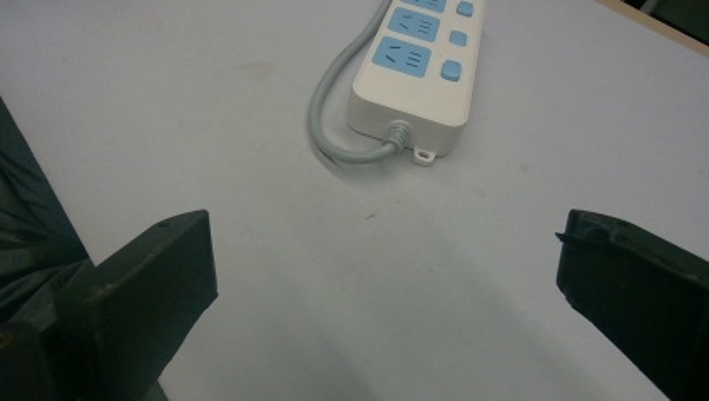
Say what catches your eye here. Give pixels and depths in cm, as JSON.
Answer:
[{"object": "strip", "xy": [418, 69], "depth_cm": 22.8}]

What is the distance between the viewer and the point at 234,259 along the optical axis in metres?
0.17

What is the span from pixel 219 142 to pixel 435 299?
14.7 cm

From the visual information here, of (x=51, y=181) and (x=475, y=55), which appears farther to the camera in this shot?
(x=475, y=55)

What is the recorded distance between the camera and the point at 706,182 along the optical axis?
24.9cm

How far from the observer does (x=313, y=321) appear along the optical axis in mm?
162

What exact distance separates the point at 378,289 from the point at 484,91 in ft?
0.59

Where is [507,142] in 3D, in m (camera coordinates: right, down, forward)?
(0.104, -0.039, 0.245)

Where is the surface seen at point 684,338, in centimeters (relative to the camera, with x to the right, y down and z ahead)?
(5.9, 2.5, 6.4)

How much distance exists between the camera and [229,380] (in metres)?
0.14

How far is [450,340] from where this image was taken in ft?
0.54

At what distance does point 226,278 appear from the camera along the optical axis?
6.59 inches

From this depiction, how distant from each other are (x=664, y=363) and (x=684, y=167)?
10.28 inches

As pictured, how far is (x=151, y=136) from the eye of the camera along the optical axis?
0.21 meters

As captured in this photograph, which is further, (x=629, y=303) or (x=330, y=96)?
(x=330, y=96)

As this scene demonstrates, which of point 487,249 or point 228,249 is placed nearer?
point 228,249

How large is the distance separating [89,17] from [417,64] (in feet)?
0.77

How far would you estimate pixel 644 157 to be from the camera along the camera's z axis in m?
0.26
